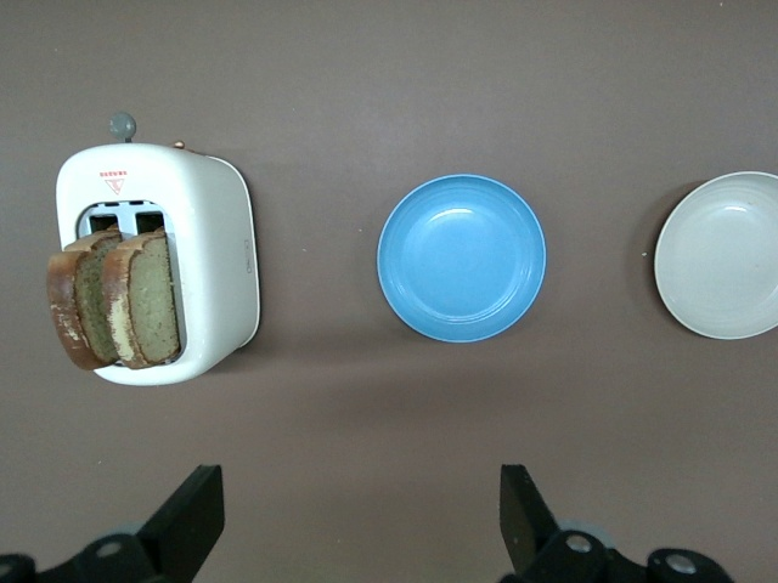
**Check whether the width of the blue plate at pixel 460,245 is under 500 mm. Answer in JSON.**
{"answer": true}

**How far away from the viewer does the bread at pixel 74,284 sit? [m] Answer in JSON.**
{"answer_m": 0.354}

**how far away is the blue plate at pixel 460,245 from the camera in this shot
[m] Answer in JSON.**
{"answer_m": 0.569}

